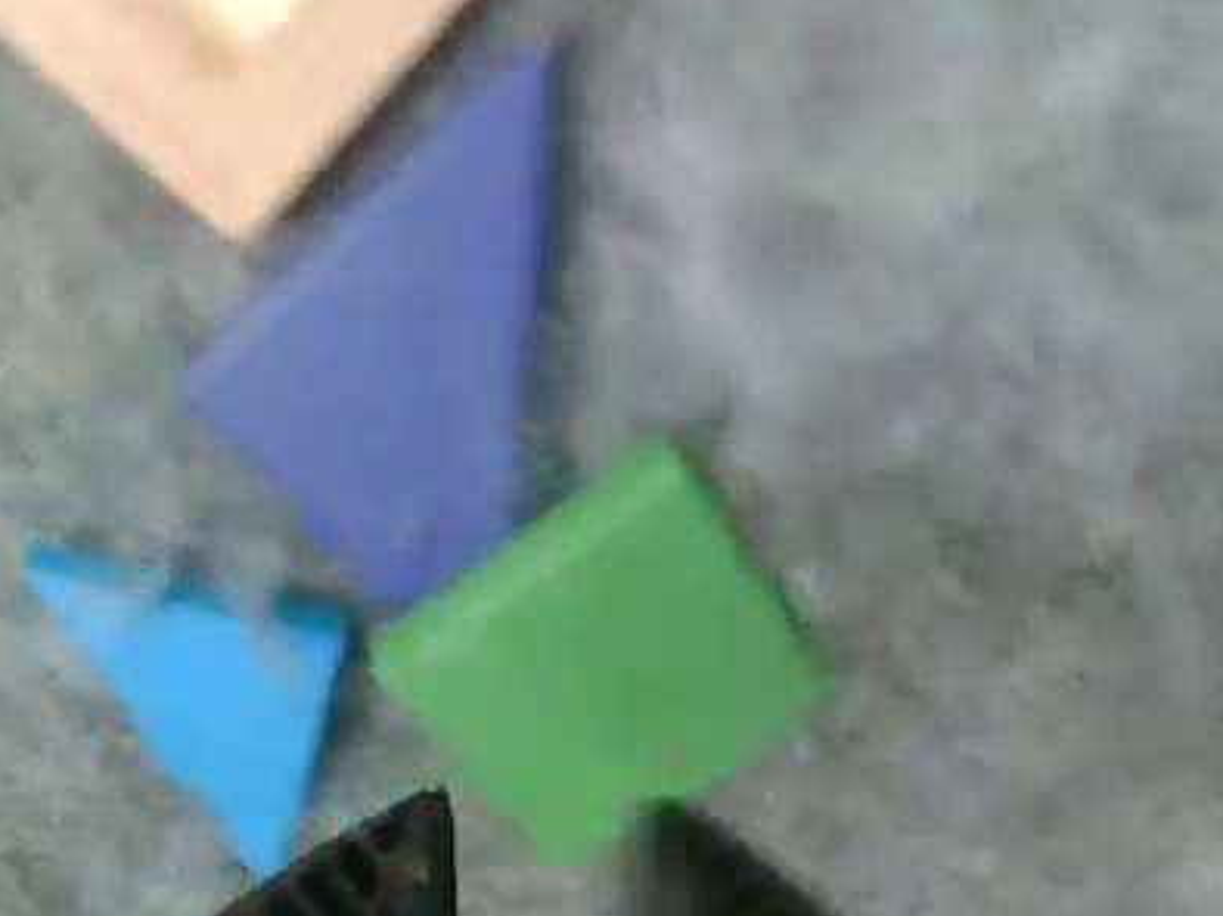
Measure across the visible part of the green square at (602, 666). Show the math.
Physical size ≈ 3.7 cm
Edge pixels: (454, 769), (753, 563)
Apparent size = √((753 − 454)² + (769 − 563)²) = 363 px
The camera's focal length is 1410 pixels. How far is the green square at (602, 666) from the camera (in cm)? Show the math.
Distance = focal length × physical size ÷ apparent size = 1410 × 3.7 ÷ 363 = 14.4 cm
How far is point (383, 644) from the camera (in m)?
0.141
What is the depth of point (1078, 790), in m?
0.156
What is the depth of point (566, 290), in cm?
13.4
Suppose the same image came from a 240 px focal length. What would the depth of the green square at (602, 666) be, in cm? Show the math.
Distance = focal length × physical size ÷ apparent size = 240 × 3.7 ÷ 363 = 2.4 cm
